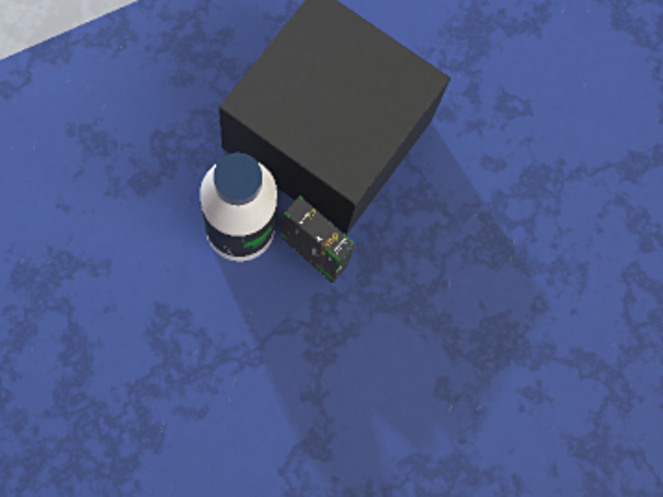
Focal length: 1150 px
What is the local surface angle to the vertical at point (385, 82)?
90°
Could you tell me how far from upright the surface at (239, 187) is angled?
89°
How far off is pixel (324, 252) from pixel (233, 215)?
3 inches
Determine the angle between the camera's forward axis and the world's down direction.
13°
